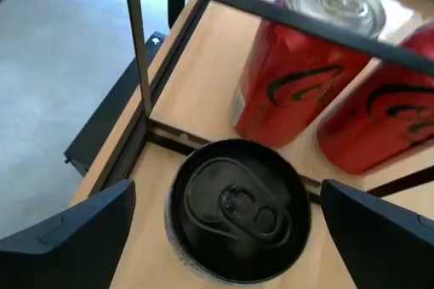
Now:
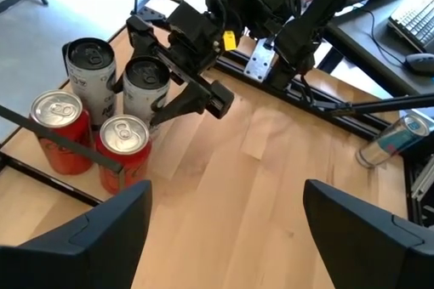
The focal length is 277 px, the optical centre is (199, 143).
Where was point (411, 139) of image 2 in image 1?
out of view
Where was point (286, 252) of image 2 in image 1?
out of view
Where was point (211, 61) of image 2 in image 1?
out of view
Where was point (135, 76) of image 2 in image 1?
moved
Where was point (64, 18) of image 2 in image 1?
out of view
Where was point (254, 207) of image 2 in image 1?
out of view
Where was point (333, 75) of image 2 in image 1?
out of view
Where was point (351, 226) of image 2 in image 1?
on the gripper
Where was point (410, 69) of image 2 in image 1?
out of view
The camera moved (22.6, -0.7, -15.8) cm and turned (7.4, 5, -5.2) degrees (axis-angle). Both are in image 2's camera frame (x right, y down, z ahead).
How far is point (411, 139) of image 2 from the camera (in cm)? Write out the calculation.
Same point in image 1: out of view, so can't triangulate
Depth by eye ≈ 51.7 cm
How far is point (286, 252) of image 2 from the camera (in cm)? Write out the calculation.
Same point in image 1: out of view, so can't triangulate
Depth by eye ≈ 46.2 cm
